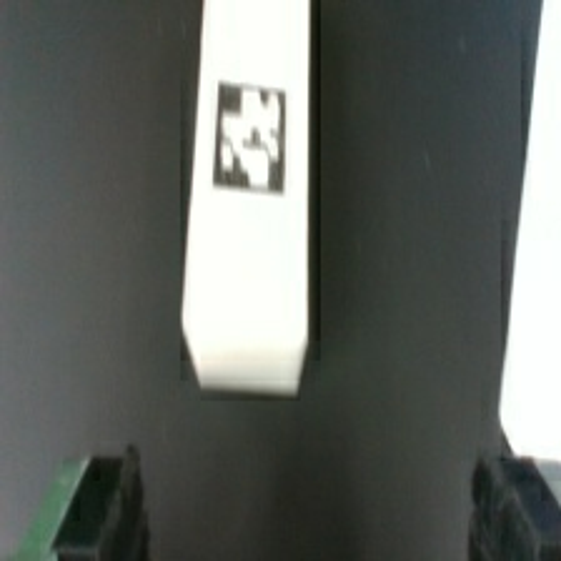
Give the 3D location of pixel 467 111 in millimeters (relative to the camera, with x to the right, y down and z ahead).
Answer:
(69, -35, 150)

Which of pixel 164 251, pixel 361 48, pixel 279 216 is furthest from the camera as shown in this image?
pixel 361 48

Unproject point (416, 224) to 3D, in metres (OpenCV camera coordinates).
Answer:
(0.046, -0.010, 0.138)

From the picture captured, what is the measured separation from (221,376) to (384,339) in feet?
0.173

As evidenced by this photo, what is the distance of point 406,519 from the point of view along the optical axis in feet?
0.381

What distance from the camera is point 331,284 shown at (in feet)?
0.432

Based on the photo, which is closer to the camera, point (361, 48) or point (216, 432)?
point (216, 432)

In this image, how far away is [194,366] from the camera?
123 mm

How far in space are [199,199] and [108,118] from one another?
61 millimetres

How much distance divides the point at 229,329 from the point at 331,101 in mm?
76

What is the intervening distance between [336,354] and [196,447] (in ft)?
0.151

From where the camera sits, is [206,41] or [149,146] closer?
[206,41]

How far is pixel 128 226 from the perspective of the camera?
133 millimetres

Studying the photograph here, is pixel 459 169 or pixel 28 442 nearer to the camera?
pixel 28 442

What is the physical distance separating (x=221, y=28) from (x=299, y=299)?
0.168ft

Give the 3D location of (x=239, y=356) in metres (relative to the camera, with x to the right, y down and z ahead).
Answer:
(-0.012, 0.012, 0.104)

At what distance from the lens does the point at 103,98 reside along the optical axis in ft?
0.474

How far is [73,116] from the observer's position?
0.466 ft

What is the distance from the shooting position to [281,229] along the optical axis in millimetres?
101

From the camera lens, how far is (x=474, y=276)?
135 mm

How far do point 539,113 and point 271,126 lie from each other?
11.0cm

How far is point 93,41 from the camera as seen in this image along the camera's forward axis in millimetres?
150

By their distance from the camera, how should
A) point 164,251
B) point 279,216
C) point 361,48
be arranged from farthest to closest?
point 361,48 → point 164,251 → point 279,216
